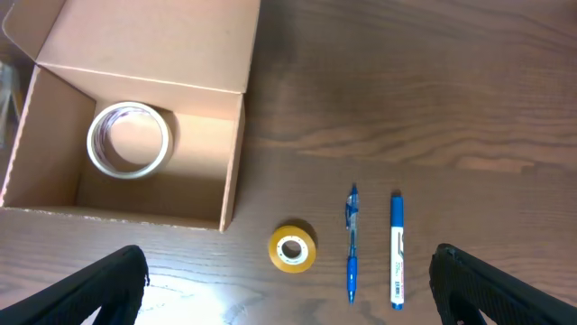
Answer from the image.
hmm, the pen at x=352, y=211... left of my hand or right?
right
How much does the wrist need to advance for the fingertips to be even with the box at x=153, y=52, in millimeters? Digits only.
232
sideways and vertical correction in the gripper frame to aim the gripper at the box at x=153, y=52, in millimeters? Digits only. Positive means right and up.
[-132, 49]
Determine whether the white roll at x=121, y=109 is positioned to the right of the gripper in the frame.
no
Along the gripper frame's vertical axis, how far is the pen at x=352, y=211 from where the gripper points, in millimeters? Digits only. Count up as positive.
-143
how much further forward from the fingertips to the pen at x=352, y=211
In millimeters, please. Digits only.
242
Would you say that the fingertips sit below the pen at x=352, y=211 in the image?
yes
